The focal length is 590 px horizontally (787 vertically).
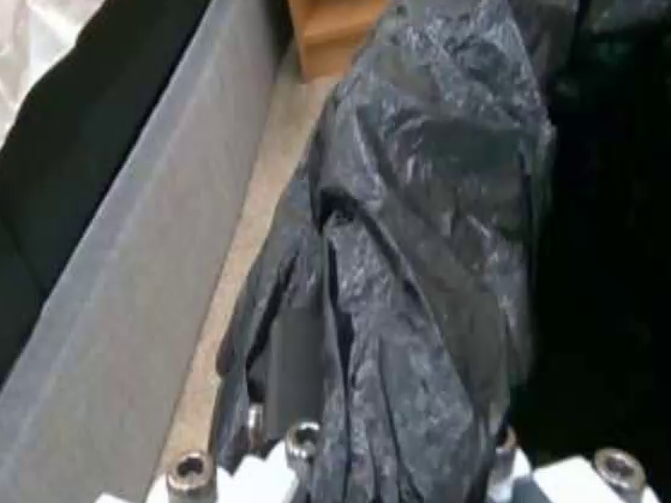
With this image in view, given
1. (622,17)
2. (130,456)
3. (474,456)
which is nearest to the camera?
(474,456)

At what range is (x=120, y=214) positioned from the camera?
0.612 meters

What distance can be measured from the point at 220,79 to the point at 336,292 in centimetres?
80.2

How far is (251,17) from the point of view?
1.032 meters

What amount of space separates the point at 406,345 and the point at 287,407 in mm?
25

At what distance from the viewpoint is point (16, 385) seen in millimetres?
461

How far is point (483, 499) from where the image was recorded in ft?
0.298

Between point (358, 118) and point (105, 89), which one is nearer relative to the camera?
point (358, 118)

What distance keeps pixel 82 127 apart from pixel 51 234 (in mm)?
102

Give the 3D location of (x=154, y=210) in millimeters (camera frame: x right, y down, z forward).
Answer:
(-204, -34, 653)

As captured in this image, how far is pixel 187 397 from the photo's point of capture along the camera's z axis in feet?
2.224

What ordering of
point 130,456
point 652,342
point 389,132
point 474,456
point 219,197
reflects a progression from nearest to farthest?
point 474,456 → point 389,132 → point 652,342 → point 130,456 → point 219,197

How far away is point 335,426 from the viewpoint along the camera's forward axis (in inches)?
3.75

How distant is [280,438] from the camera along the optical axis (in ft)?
0.339

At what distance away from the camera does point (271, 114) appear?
1083 mm

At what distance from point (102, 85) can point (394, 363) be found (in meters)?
0.617

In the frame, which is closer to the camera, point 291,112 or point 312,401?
point 312,401

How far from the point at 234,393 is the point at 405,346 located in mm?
43

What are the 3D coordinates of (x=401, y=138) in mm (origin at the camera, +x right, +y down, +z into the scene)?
(12, -16, 116)

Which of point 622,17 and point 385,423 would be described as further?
point 622,17

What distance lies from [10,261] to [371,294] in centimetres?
46.8

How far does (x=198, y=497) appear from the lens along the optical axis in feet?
0.294

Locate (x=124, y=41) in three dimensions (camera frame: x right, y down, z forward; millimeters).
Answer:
(-247, -183, 684)
